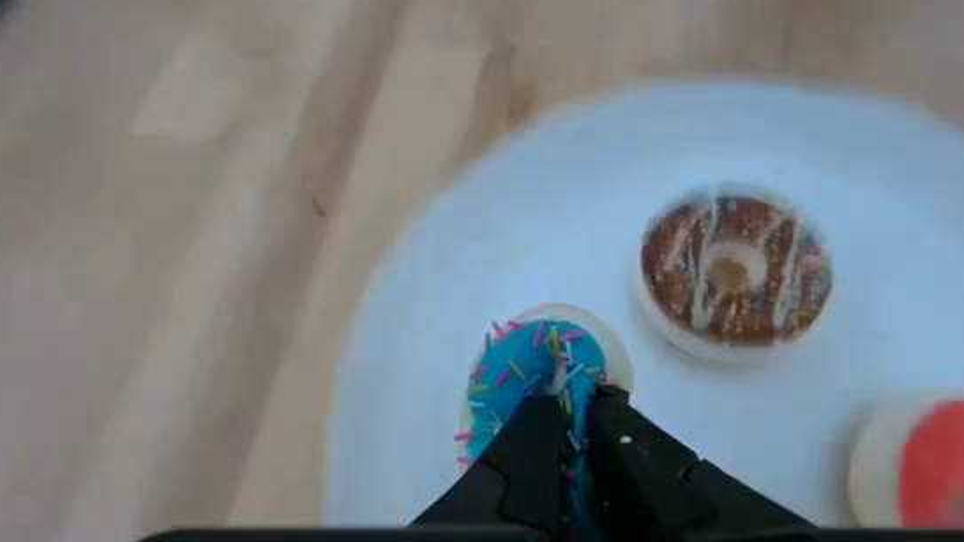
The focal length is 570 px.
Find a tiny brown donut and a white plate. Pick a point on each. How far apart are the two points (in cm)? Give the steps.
Tiny brown donut: pixel (735, 263), depth: about 12.7 cm
White plate: pixel (947, 223), depth: about 13.0 cm
Offset in the image plane: about 5.1 cm
Depth offset = 13.0 - 12.7 = 0.3 cm
Distance = sqrt(offset in the image plane^2 + depth offset^2) = sqrt(5.1^2 + 0.3^2) = 5.1 cm
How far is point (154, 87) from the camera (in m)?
0.192
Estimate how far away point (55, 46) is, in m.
0.204
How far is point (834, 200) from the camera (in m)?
0.136
